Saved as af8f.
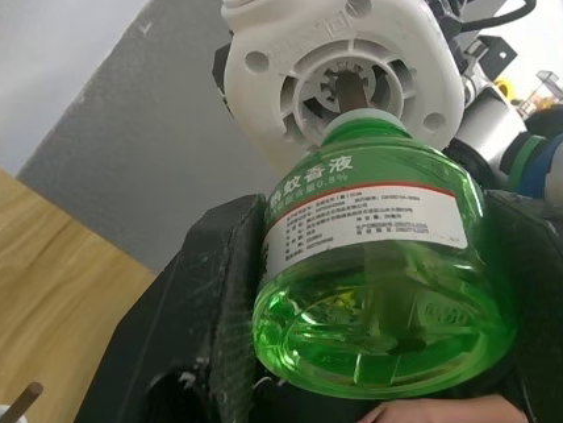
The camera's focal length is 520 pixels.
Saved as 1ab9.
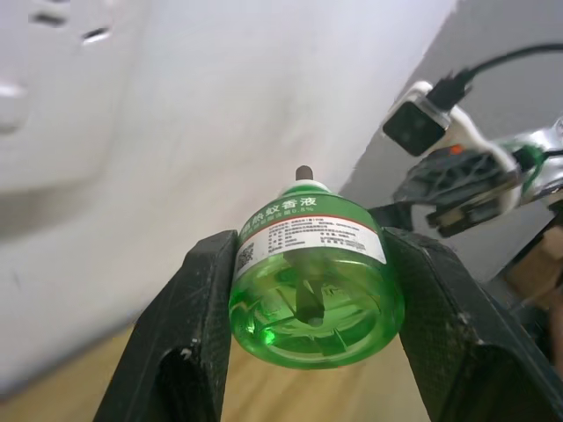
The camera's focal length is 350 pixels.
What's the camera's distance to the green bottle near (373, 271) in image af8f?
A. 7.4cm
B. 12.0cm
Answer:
A
